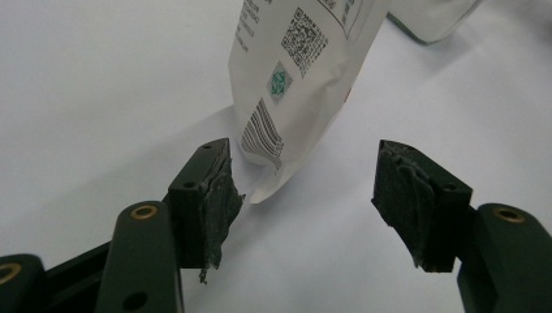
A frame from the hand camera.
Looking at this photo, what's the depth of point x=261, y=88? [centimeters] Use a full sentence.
From the look of it, point x=261, y=88 is 11.6 cm from the camera.
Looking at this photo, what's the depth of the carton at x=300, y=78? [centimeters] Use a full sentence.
From the look of it, the carton at x=300, y=78 is 9.6 cm from the camera.
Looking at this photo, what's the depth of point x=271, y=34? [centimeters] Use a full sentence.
From the look of it, point x=271, y=34 is 10.7 cm from the camera.
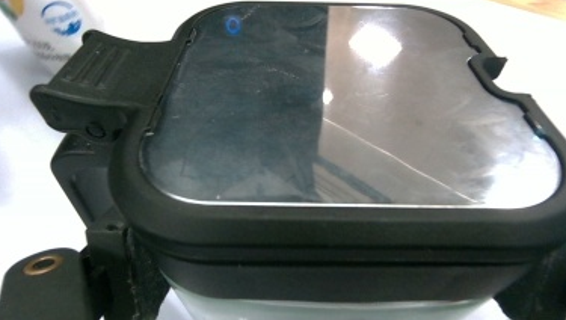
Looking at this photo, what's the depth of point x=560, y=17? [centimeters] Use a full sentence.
From the look of it, point x=560, y=17 is 27.6 cm from the camera.
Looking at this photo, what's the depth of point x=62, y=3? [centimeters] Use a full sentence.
From the look of it, point x=62, y=3 is 18.0 cm from the camera.
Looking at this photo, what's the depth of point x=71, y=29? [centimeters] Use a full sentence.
From the look of it, point x=71, y=29 is 18.9 cm from the camera.
